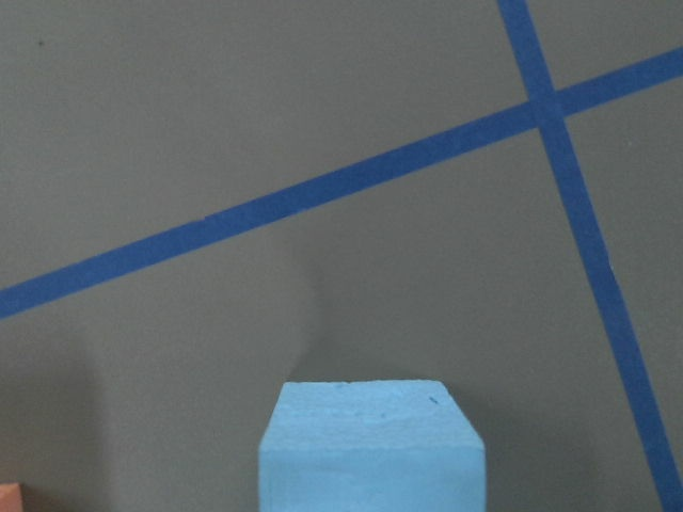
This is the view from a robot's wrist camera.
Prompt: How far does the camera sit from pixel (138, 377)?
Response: 18.3 cm

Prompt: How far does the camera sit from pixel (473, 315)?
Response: 18.4 cm

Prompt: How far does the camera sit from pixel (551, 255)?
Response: 18.4 cm

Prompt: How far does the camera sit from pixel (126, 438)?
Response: 18.4 cm

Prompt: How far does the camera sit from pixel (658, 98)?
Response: 18.2 cm

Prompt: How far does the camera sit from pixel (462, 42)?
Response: 17.9 cm

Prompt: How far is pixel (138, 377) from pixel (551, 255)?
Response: 15.9 cm

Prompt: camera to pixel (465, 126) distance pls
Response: 18.0 cm

